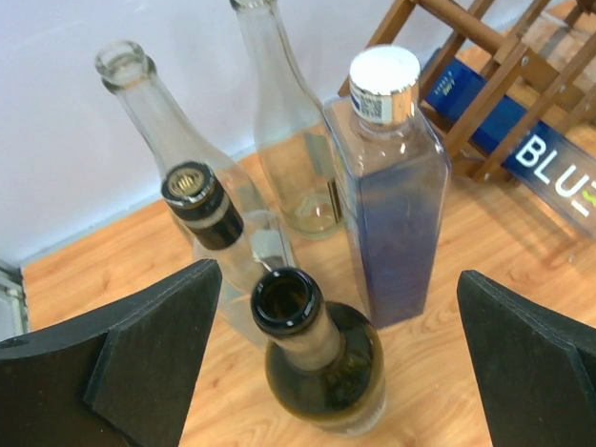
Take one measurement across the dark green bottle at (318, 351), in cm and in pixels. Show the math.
True size ≈ 7.0 cm
Endpoints: (265, 363), (378, 338)
Size in pixels = √((378 − 265)² + (363 − 338)²) = 116 px
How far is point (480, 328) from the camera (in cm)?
12.3
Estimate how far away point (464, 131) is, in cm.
32.5
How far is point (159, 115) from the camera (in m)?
0.272
